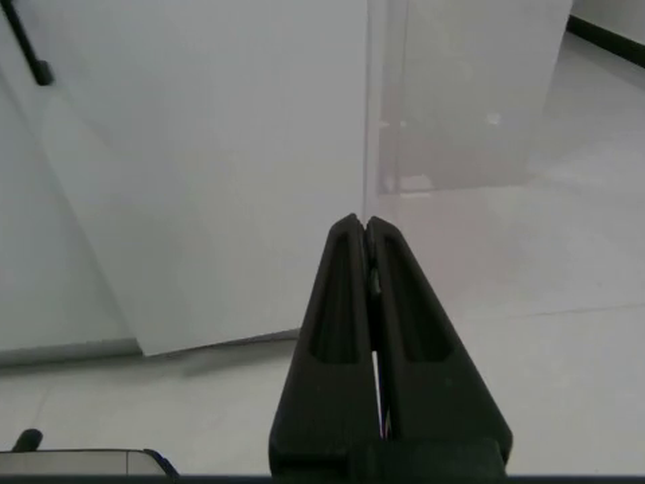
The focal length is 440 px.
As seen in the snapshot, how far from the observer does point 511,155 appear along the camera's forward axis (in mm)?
1303

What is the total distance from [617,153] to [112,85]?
135.9 centimetres

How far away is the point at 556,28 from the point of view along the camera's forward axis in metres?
1.080

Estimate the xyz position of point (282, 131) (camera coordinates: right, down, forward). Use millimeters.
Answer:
(-51, -142, 564)

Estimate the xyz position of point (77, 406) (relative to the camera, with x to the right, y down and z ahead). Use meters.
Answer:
(-0.427, 0.287, 0.765)

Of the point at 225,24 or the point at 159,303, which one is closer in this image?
the point at 225,24

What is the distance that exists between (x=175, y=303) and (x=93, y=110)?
0.341 metres

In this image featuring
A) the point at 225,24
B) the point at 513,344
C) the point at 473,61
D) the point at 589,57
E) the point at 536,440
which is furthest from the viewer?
the point at 589,57

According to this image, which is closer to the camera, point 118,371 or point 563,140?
point 118,371

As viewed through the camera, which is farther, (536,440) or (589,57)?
(589,57)

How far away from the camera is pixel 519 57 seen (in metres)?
1.129

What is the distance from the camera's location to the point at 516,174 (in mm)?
1217

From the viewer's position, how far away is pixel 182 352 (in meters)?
0.831

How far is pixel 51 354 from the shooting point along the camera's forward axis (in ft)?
2.709

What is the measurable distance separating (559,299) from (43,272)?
0.960m

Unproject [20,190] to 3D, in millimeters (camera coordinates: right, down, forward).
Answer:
(-400, -69, 584)

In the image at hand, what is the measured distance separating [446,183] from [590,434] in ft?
2.481

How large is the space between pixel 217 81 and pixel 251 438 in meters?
0.550

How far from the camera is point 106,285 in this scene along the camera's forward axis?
70.4cm

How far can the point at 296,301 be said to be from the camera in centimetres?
76.6

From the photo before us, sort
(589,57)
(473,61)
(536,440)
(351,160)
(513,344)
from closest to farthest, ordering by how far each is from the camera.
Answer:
(351,160) → (536,440) → (513,344) → (473,61) → (589,57)

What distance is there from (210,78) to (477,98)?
2.996ft

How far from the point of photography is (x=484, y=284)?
3.079 ft
